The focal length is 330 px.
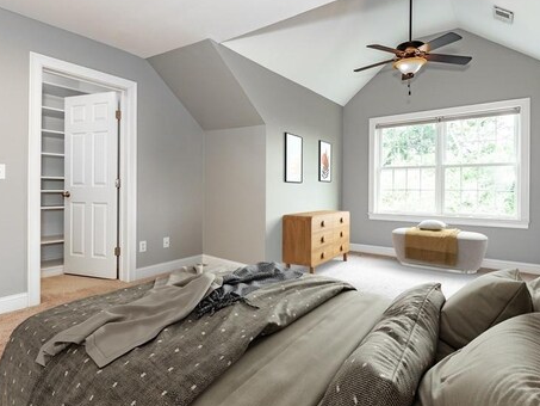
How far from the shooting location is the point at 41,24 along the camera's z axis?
306cm

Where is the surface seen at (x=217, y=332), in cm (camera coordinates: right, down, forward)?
(-18, 44, 114)

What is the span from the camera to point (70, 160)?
4.08m

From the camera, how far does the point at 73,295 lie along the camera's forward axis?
334 cm

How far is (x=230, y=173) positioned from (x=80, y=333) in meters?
3.40

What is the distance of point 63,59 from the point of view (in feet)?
10.5

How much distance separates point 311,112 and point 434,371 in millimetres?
4610

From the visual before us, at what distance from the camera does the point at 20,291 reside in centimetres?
301

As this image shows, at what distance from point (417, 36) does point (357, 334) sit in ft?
17.2

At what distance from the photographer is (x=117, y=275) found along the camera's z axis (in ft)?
12.6

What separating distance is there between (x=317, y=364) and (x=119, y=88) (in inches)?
147

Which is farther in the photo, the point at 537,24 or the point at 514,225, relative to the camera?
the point at 514,225

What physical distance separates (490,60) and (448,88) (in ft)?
1.95

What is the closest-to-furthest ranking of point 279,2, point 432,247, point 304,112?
point 279,2 < point 432,247 < point 304,112

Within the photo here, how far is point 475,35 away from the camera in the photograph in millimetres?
4552

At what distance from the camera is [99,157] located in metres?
3.88

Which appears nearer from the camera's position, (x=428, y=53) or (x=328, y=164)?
(x=428, y=53)

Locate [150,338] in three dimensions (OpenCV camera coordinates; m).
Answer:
(-0.40, 0.45, 1.12)

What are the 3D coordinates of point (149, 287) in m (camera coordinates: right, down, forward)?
(-0.60, 0.42, 1.69)

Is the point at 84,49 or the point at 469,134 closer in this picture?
the point at 84,49

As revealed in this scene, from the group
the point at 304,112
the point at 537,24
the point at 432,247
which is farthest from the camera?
the point at 304,112

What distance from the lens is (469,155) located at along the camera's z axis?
473 centimetres

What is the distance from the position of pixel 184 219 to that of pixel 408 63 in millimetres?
3212
